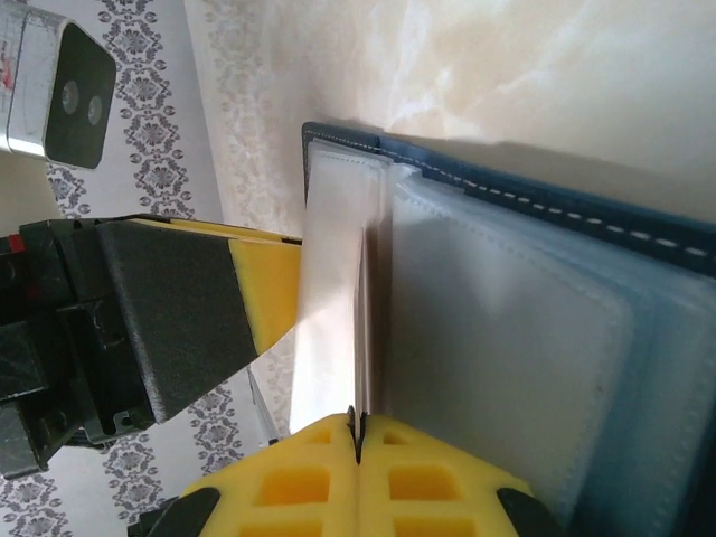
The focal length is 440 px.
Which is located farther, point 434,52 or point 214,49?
point 214,49

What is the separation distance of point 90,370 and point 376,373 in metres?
0.084

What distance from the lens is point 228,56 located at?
0.310 meters

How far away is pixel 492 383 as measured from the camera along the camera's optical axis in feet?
0.263

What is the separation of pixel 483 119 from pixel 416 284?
0.039m

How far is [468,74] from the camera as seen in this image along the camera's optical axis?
8.0 centimetres

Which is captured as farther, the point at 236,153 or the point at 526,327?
the point at 236,153

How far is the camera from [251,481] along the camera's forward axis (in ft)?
0.215

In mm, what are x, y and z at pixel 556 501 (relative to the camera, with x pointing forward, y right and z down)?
(68, 31, 36)

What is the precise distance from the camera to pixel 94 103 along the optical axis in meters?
0.148

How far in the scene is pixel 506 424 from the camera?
0.253 ft

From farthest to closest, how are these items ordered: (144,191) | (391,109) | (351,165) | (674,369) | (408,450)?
(144,191) > (351,165) > (391,109) > (408,450) > (674,369)

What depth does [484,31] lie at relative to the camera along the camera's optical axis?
7.4 cm

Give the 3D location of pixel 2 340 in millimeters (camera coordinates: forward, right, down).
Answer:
(110, -90, 17)

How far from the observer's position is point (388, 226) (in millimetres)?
113

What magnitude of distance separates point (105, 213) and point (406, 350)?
62.5 cm

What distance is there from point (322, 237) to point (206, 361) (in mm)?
51
